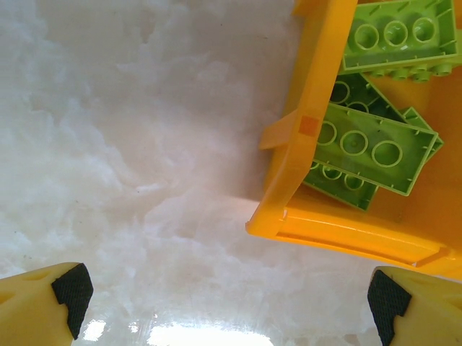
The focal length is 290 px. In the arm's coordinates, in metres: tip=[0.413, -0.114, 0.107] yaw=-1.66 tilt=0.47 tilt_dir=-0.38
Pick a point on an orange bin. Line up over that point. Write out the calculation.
Orange bin: pixel (413, 232)
Where the gripper would land: (207, 227)
Gap right in the image ≈ 0.114 m
Gap up in the image ≈ 0.001 m
Image right, in the arm's axes = (cos(yaw), sin(yaw)) = (cos(-1.66), sin(-1.66)) = (-0.089, -0.996)
Image up, in the arm's axes = (-sin(yaw), cos(yaw)) = (0.996, -0.089)
Move = gap right · image right + gap up · image up = 0.114 · (-0.089, -0.996) + 0.001 · (0.996, -0.089) = (-0.009, -0.114) m
Target = tip + move = (0.413, -0.114) + (-0.009, -0.114) = (0.404, -0.228) m
Length of the move = √((-0.009)² + (-0.114)²) = 0.114 m
Already lined up (within 0.02 m)? 0.114 ≥ 0.02, so no
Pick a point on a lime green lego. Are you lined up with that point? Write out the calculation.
Lime green lego: pixel (384, 151)
Where the gripper would land: (207, 227)
Gap right in the image ≈ 0.086 m
Gap up in the image ≈ 0.046 m
Image right, in the arm's axes = (cos(yaw), sin(yaw)) = (cos(-1.66), sin(-1.66)) = (-0.089, -0.996)
Image up, in the arm's axes = (-sin(yaw), cos(yaw)) = (0.996, -0.089)
Move = gap right · image right + gap up · image up = 0.086 · (-0.089, -0.996) + 0.046 · (0.996, -0.089) = (0.038, -0.090) m
Target = tip + move = (0.413, -0.114) + (0.038, -0.090) = (0.451, -0.204) m
Length of the move = √(0.038² + (-0.090)²) = 0.098 m
Lined up (within 0.02 m)? 0.098 ≥ 0.02, so no
